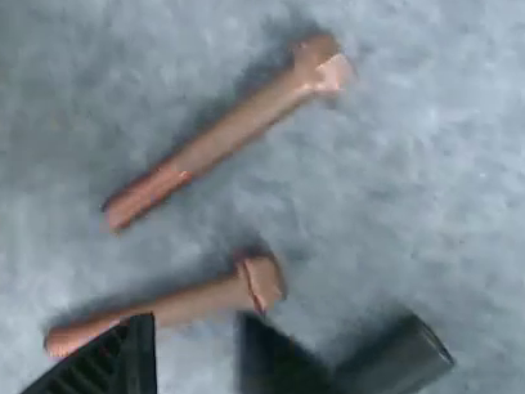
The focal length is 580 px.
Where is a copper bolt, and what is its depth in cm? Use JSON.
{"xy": [322, 71], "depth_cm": 13.7}
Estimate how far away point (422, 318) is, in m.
0.17
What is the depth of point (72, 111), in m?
0.16
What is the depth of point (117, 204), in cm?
16.1
